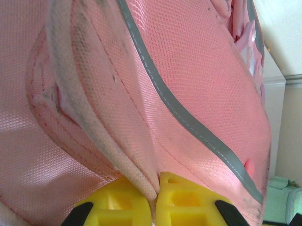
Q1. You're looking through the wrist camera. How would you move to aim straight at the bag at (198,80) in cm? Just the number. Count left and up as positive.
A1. (-3.2, 3.5)

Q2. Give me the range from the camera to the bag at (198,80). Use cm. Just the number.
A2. 13.5

